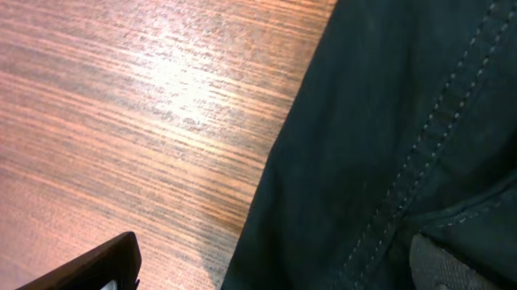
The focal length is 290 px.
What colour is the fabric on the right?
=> The fabric is very dark, close to black.
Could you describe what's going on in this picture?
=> A piece of dark fabric with stitched seams lies on a brownish, wood-look surface that catches some light. Two dark gripper tips poke in at the bottom corners, with the cloth partly between them.
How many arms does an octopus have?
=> An octopus has eight arms.
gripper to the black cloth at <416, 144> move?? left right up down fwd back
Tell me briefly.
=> The fingertips need to go 4.6 centimeters right, 3.0 centimeters up and 1.7 centimeters forward.
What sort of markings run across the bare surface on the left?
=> It has lots of short, thin flecks and streaks, like wood grain.
